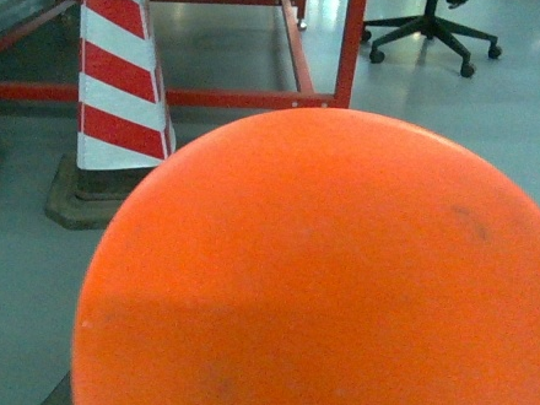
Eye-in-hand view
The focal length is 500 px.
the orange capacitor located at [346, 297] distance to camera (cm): 7.0
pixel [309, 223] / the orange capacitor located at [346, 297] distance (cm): 1.2
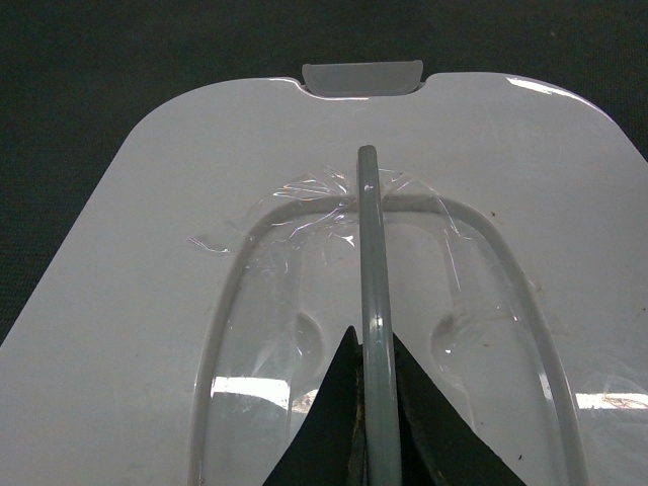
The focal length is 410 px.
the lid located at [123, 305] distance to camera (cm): 13.1
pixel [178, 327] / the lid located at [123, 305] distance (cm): 2.2
